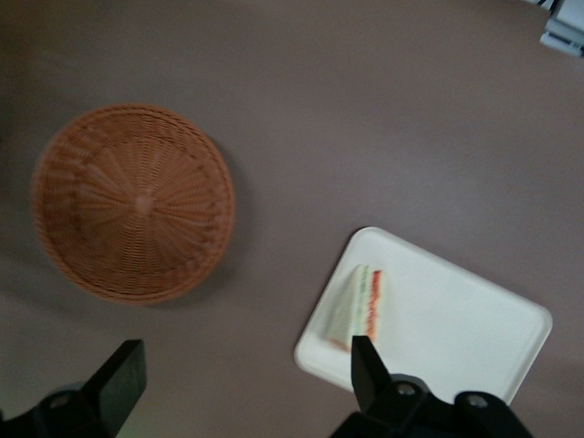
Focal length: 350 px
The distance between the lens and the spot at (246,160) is 0.568 m.
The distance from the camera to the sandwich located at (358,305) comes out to 0.588 m.
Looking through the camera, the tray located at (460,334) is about 0.598 m away.
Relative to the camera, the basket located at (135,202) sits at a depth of 0.557 m.
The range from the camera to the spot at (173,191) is 0.554 m.
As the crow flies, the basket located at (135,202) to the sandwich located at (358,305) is 0.396 m.
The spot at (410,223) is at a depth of 0.583 m.
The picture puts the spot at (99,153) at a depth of 0.545 m.
